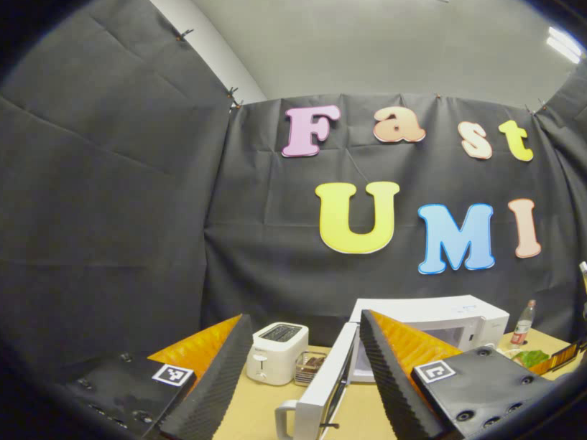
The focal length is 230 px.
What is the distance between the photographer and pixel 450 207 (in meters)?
0.80

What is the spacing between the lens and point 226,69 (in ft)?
5.93

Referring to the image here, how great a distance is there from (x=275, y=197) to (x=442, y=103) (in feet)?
3.62

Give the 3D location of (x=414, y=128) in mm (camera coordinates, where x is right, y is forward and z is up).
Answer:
(593, 938, 508)

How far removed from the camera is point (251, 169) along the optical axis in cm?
108.2

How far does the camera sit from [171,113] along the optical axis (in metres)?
0.81

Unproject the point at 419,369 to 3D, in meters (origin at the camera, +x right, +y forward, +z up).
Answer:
(0.050, 0.064, -0.070)

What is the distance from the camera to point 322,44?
5.627 feet

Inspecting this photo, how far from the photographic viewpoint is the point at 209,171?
1054 millimetres

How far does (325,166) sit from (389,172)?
0.952 feet

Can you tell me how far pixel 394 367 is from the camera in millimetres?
73

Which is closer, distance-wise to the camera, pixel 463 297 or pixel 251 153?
pixel 463 297

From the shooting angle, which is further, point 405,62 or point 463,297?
point 405,62

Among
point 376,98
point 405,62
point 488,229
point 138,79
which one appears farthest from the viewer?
point 405,62

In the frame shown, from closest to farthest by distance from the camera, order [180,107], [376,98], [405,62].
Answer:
[180,107] → [376,98] → [405,62]

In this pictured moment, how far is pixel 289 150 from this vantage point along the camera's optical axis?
1092 millimetres

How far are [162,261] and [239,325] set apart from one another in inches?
31.75

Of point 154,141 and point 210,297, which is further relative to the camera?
point 210,297

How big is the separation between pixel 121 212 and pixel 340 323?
92.9 centimetres

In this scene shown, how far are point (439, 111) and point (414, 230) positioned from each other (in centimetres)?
77.7

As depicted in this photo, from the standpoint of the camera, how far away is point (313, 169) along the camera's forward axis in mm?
1021

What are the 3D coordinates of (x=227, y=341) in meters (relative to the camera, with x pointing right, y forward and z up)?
(-0.036, 0.105, -0.075)

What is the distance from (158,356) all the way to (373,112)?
129.5cm
